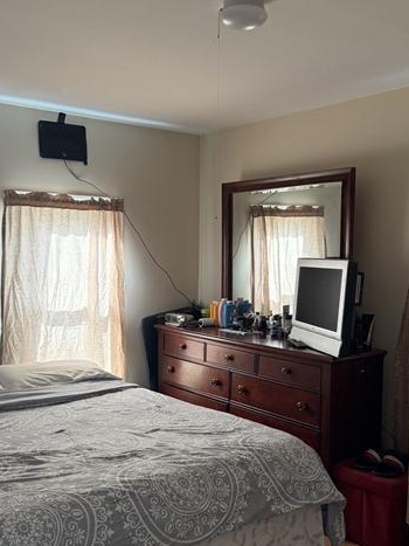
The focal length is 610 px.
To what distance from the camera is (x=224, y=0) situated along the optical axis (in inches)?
95.4

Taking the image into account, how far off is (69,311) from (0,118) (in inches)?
52.9

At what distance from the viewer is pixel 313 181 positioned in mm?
3930

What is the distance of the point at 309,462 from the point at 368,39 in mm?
1928

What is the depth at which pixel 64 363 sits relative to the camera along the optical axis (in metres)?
3.94

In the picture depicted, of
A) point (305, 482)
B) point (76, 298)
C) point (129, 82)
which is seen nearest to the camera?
point (305, 482)

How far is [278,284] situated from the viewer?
4.24 meters

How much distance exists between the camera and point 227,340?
155 inches

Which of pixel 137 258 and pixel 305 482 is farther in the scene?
pixel 137 258

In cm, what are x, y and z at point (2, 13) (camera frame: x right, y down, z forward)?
(-83, -106, 259)

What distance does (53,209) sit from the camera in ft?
13.8

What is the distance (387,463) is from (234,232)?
2066 mm

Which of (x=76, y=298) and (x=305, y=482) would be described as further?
(x=76, y=298)

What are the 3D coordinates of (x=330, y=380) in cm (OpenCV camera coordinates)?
(68, 58, 328)

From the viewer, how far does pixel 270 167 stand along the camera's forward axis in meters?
4.48

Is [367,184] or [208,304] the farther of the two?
[208,304]

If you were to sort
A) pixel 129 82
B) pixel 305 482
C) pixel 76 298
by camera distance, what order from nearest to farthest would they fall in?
pixel 305 482 → pixel 129 82 → pixel 76 298

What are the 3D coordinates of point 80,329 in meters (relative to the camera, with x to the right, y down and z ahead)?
(-0.88, 0.40, 4.34)

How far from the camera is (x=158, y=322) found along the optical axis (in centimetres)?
478

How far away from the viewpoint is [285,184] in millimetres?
4139

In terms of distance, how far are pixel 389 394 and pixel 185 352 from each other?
145 cm

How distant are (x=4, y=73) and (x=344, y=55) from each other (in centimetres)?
181

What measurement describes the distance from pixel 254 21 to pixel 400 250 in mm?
1741
